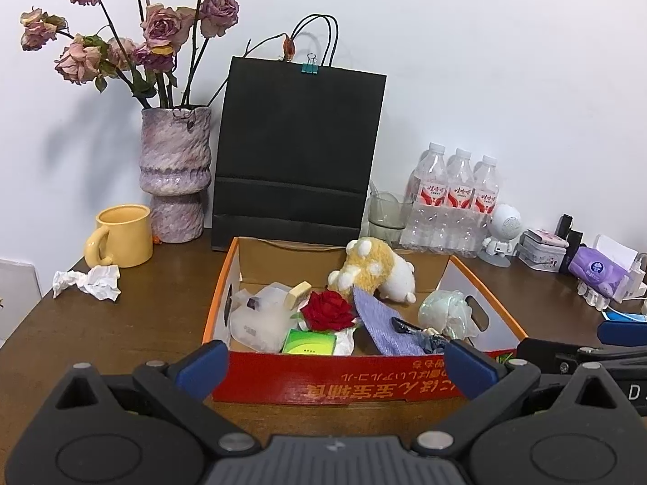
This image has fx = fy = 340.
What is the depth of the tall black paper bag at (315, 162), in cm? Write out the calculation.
True span ≈ 25.2 cm
Endpoints: (217, 150), (370, 170)
Apparent span = √((370 − 217)² + (170 − 150)²) = 154 px
Distance from the camera = focal length × true span ÷ apparent span = 340 × 25.2 ÷ 154 = 55.6 cm
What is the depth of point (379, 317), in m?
0.412
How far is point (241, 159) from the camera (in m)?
0.519
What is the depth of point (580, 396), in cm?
6.8
